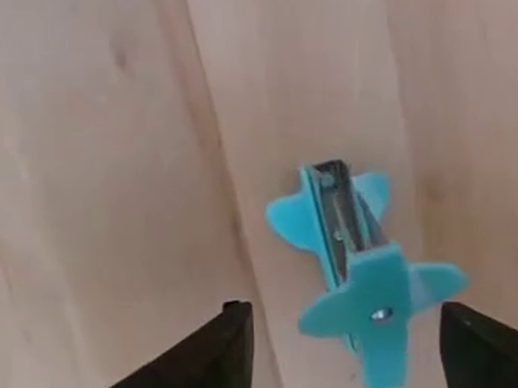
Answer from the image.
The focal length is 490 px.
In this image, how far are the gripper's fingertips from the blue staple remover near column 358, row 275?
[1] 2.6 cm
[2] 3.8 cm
1

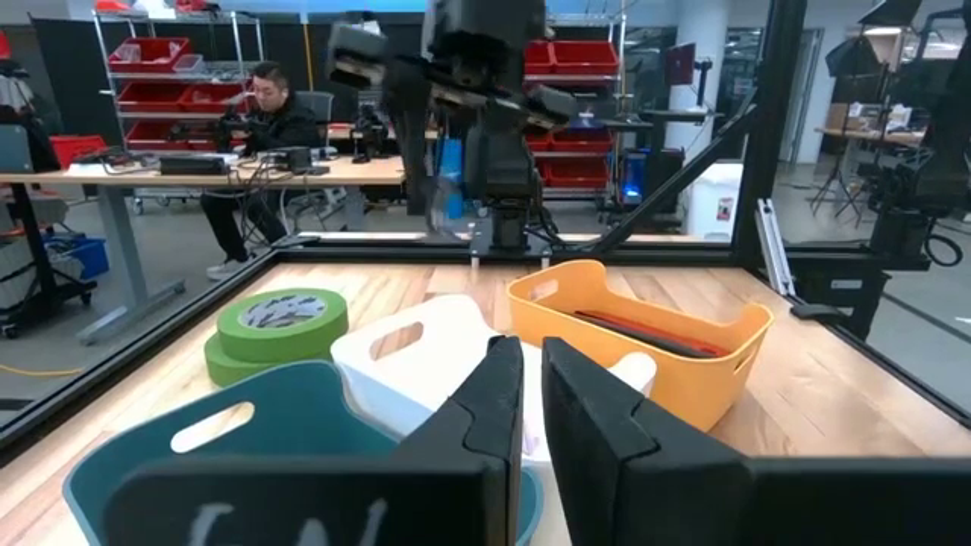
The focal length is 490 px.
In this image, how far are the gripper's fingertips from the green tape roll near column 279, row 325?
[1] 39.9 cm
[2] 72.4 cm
1

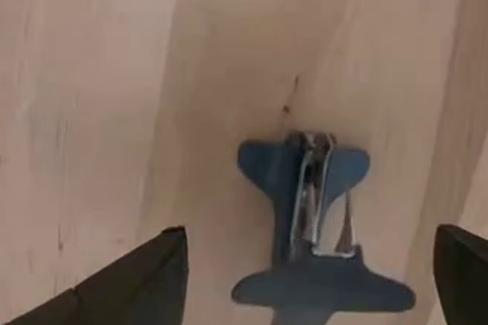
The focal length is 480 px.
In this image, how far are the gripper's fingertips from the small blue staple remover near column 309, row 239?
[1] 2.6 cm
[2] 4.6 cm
1

